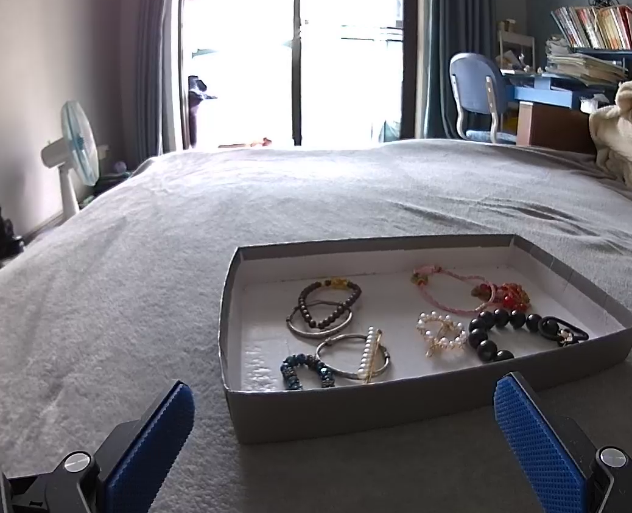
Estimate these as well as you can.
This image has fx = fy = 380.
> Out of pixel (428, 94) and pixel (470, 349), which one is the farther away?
pixel (428, 94)
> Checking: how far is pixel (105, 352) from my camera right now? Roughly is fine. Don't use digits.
twenty-four centimetres
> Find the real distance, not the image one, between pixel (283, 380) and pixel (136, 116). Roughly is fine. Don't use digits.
two hundred forty-nine centimetres
